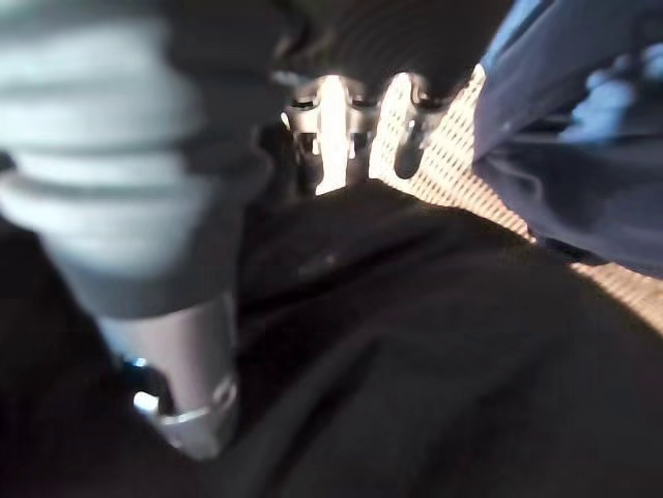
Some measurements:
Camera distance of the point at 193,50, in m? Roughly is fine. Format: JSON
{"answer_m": 0.04}
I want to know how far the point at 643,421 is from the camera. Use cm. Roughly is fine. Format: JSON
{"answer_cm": 10}
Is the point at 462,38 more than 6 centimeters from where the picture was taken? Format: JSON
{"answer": true}
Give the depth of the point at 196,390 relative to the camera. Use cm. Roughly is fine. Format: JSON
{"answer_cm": 8}
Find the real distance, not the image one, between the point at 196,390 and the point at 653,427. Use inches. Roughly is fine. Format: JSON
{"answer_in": 5}
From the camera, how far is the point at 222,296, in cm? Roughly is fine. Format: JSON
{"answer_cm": 7}
